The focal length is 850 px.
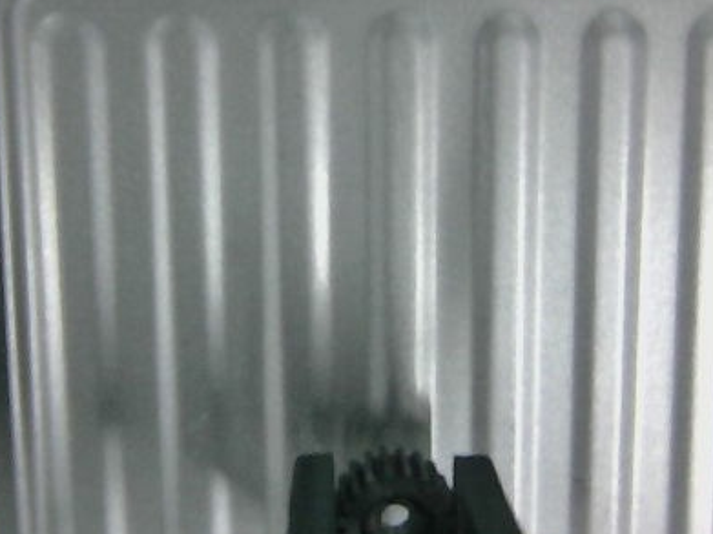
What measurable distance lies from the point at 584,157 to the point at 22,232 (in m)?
0.107

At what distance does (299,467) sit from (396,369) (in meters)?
0.030

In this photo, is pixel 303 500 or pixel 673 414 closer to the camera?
pixel 303 500

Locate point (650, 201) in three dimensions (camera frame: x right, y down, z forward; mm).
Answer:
(57, -13, 167)

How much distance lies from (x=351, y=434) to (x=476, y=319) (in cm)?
3.3

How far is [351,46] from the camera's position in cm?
15.6

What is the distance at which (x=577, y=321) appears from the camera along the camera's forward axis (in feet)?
0.556

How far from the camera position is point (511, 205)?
164mm

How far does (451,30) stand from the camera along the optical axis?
0.157 meters

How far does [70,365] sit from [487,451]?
0.272ft

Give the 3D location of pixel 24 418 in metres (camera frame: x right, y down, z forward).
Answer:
(-0.063, 0.029, 0.162)

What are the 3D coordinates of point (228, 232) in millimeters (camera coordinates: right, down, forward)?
(-24, -7, 160)

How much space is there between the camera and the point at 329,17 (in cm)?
15.5

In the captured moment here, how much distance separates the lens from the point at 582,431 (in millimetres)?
173

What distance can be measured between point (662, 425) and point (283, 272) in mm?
82

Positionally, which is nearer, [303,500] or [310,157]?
[303,500]

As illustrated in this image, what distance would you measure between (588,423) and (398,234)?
54 millimetres

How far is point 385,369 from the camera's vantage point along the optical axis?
0.550ft

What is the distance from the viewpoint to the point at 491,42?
0.520 feet

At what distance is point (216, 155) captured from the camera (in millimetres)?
158

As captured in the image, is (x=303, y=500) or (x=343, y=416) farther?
(x=343, y=416)
